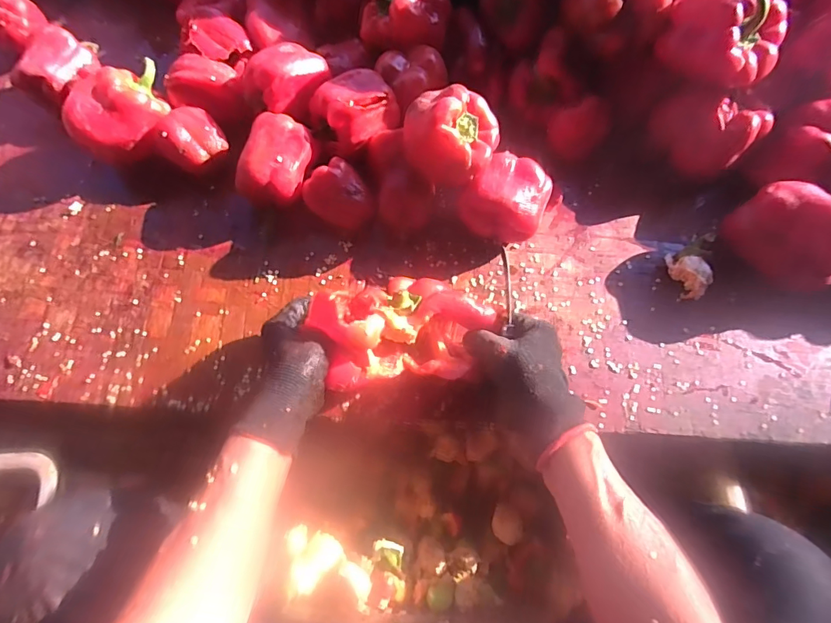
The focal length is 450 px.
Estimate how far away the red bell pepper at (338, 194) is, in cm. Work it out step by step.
Endpoints: (313, 170), (366, 223)
Physical size ≈ 8.2 cm
Apparent size = √((366 - 313)² + (223 - 170)²) = 75 px
Distance = focal length · physical size / apparent size = 450 · 8.2 / 75 = 49.2 cm
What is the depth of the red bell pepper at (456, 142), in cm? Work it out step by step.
Endpoints: (452, 84), (452, 187)
Physical size ≈ 10.1 cm
Apparent size = 187 - 84 = 103 px
Distance = focal length · physical size / apparent size = 450 · 10.1 / 103 = 44.1 cm
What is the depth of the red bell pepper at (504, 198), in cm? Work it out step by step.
Endpoints: (526, 157), (493, 240)
Physical size ≈ 9.5 cm
Apparent size = √((526 - 493)² + (240 - 157)²) = 89 px
Distance = focal length · physical size / apparent size = 450 · 9.5 / 89 = 48.0 cm
